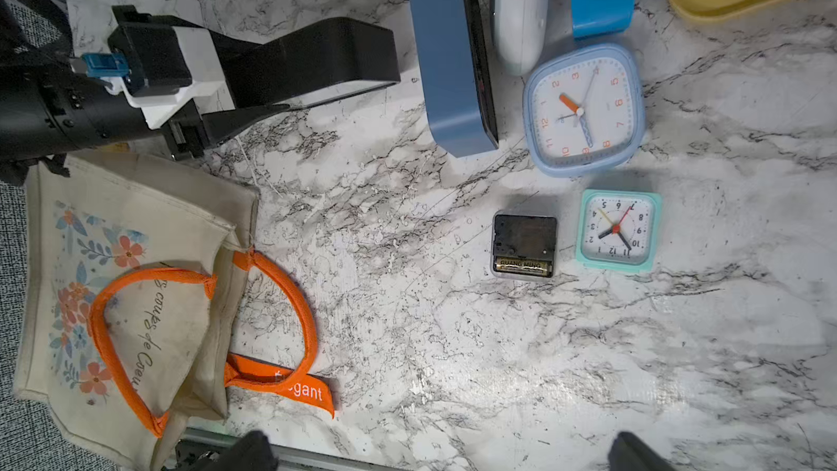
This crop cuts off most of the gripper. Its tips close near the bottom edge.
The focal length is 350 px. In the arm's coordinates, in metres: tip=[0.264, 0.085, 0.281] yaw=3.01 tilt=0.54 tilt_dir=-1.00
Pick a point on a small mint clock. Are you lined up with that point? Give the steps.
Small mint clock: at (617, 230)
Where the gripper would land: (544, 297)
Offset right in the image ~ 0.062 m
Offset up in the image ~ 0.061 m
Image right, in the arm's axes = (cos(yaw), sin(yaw)) = (cos(3.01), sin(3.01)) = (-0.991, 0.131)
Image up, in the arm's axes = (-sin(yaw), cos(yaw)) = (-0.131, -0.991)
Move = offset right * image right + offset up * image up = 0.062 * (-0.991, 0.131) + 0.061 * (-0.131, -0.991) = (-0.069, -0.052) m
New position = tip + move = (0.264, 0.085) + (-0.069, -0.052) = (0.195, 0.033) m
Distance to move = sqrt((-0.069)**2 + (-0.052)**2) = 0.086 m
Lined up (within 0.02 m)? 0.086 >= 0.02, so no
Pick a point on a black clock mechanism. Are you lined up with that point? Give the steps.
Black clock mechanism: at (523, 246)
Where the gripper would land: (544, 297)
Offset right in the image ~ -0.016 m
Offset up in the image ~ 0.047 m
Image right, in the arm's axes = (cos(yaw), sin(yaw)) = (cos(3.01), sin(3.01)) = (-0.991, 0.131)
Image up, in the arm's axes = (-sin(yaw), cos(yaw)) = (-0.131, -0.991)
Move = offset right * image right + offset up * image up = -0.016 * (-0.991, 0.131) + 0.047 * (-0.131, -0.991) = (0.010, -0.049) m
New position = tip + move = (0.264, 0.085) + (0.010, -0.049) = (0.274, 0.036) m
Distance to move = sqrt(0.010**2 + (-0.049)**2) = 0.050 m
Lined up (within 0.02 m)? 0.050 >= 0.02, so no
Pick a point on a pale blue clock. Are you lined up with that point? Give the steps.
Pale blue clock: at (584, 108)
Where the gripper would land: (544, 297)
Offset right in the image ~ 0.033 m
Offset up in the image ~ 0.157 m
Image right, in the arm's axes = (cos(yaw), sin(yaw)) = (cos(3.01), sin(3.01)) = (-0.991, 0.131)
Image up, in the arm's axes = (-sin(yaw), cos(yaw)) = (-0.131, -0.991)
Move = offset right * image right + offset up * image up = 0.033 * (-0.991, 0.131) + 0.157 * (-0.131, -0.991) = (-0.053, -0.151) m
New position = tip + move = (0.264, 0.085) + (-0.053, -0.151) = (0.211, -0.066) m
Distance to move = sqrt((-0.053)**2 + (-0.151)**2) = 0.160 m
Lined up (within 0.02 m)? 0.160 >= 0.02, so no
